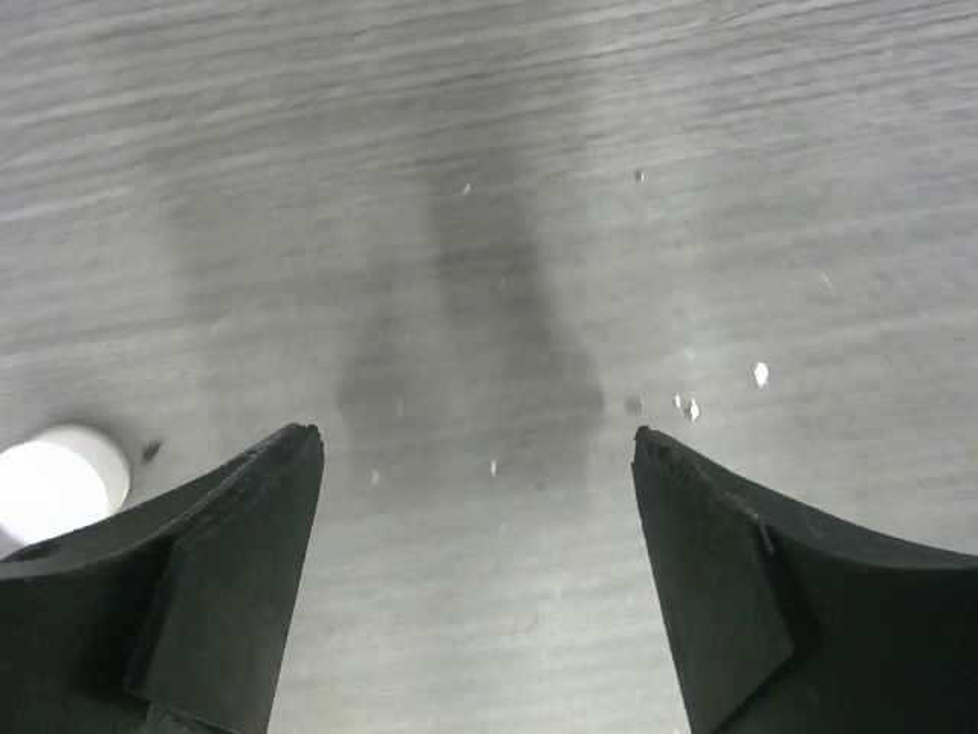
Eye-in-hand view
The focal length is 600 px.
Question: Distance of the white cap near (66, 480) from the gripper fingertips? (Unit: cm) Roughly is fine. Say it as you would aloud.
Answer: Eleven centimetres.

